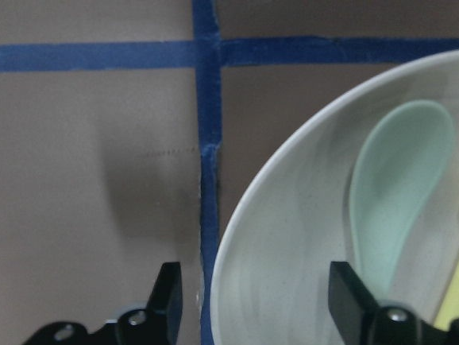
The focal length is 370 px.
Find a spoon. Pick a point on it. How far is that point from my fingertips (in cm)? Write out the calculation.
Where the fingertips would meet: at (256, 280), depth ≈ 15.9 cm
Spoon: at (406, 153), depth ≈ 15.5 cm
Forward = object depth - fingertip depth = 15.5 - 15.9 = -0.4 cm
Right of the fingertips ≈ 6.2 cm
Down from the fingertips ≈ -5.4 cm
Distance = sqrt(forward^2 + right^2 + down^2) = sqrt((-0.4)^2 + 6.2^2 + (-5.4)^2) = 8.2 cm
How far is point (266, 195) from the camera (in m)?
0.16
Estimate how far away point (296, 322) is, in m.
0.19
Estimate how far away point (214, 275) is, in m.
0.17
